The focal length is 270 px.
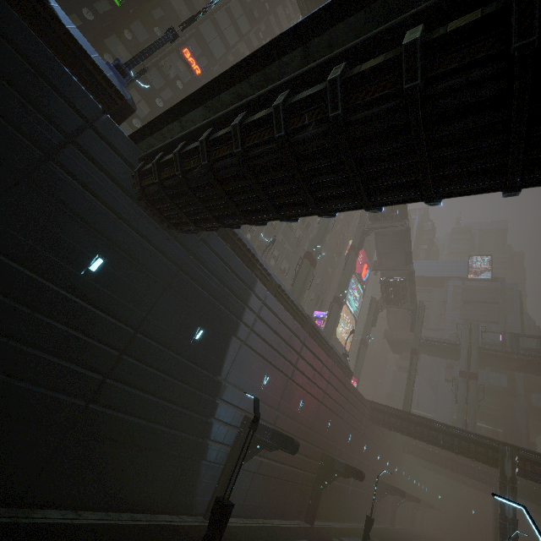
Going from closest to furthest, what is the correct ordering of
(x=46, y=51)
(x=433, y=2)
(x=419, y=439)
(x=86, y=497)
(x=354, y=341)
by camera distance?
(x=433, y=2)
(x=46, y=51)
(x=86, y=497)
(x=419, y=439)
(x=354, y=341)

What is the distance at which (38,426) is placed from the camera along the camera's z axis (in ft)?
28.7

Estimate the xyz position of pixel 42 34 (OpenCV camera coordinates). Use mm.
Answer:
(-7580, -7861, 9000)

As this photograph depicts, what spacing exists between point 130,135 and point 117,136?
0.65 meters

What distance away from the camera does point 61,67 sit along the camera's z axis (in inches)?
351

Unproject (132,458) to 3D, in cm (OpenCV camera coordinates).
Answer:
(-565, 769, 1106)

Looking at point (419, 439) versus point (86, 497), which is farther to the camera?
point (419, 439)

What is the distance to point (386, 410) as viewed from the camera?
1248 inches

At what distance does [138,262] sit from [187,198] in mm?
3850

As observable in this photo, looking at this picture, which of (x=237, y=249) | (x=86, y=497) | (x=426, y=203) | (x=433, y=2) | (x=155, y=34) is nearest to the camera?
(x=433, y=2)

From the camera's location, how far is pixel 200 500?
13.8m

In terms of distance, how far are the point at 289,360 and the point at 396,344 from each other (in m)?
37.1

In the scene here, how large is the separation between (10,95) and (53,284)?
5755 mm

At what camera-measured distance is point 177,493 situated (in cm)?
1273

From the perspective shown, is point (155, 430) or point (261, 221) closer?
point (261, 221)

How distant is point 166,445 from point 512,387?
58930 millimetres

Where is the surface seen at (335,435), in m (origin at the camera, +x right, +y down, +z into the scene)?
(6.20, 15.85, 25.94)

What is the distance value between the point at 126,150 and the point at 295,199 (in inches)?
298

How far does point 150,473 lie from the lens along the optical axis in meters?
11.7

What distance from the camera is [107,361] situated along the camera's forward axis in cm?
1011

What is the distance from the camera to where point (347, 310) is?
52.4 meters

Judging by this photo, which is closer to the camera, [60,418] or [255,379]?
[60,418]

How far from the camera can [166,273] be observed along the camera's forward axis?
1193 cm
